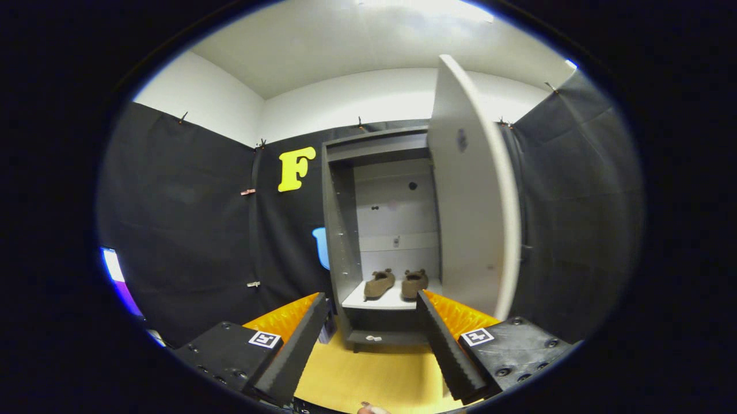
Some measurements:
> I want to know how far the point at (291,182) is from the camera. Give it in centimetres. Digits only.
105.6
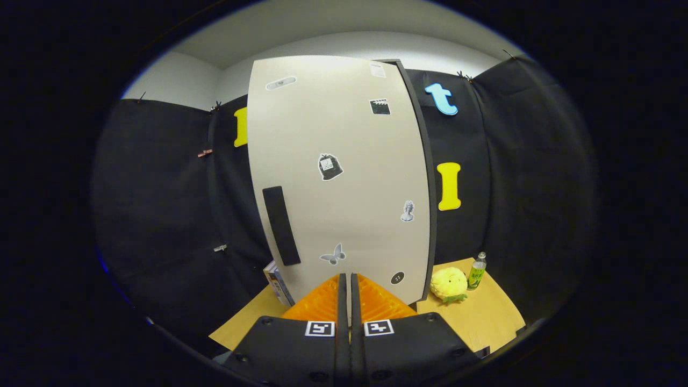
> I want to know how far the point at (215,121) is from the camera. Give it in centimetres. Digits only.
85.1
